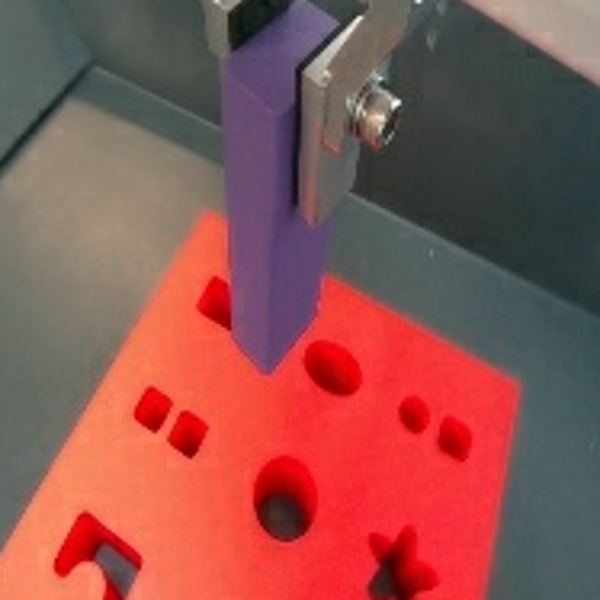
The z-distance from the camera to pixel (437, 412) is 31 cm.
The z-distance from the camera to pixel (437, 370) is 32 cm.
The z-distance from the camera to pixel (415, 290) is 41 cm.
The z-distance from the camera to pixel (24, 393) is 34 cm.
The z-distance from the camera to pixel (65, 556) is 26 cm.
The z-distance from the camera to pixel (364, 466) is 29 cm.
